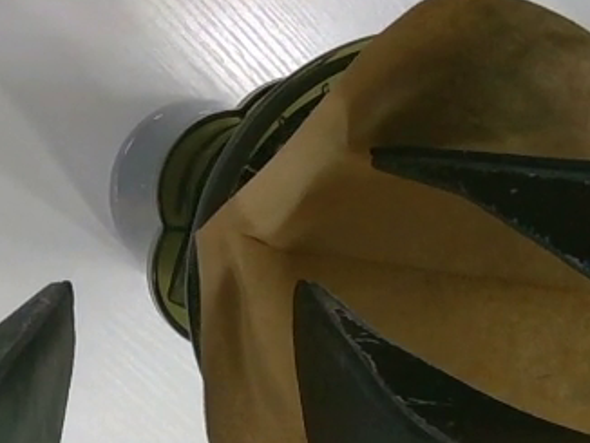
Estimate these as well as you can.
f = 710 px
### What's the as-the-crow-flies distance from the surface at (397, 183) to the surface at (154, 44)? Use cm.
20.3 cm

### How far does the surface at (13, 100) lie from the point of view of this shot? Use cm.
31.3 cm

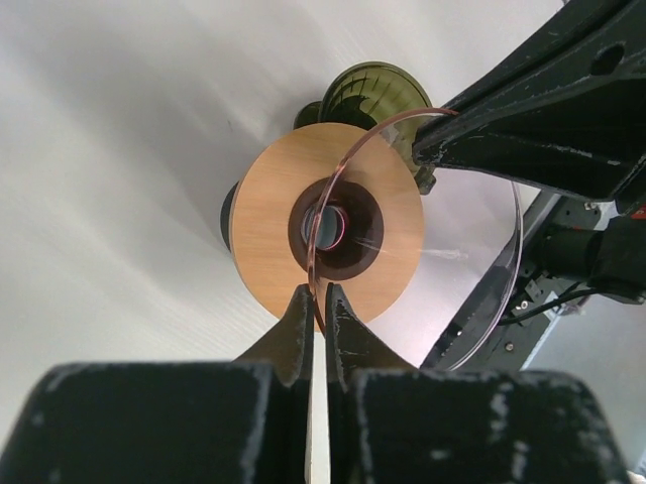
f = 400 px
### What's the as-the-crow-flies distance from the surface at (433, 82) to the surface at (307, 119)? Use cm.
15.1 cm

### How far does the surface at (597, 80) lie from the point of view of this shot? Use cm.
11.6 cm

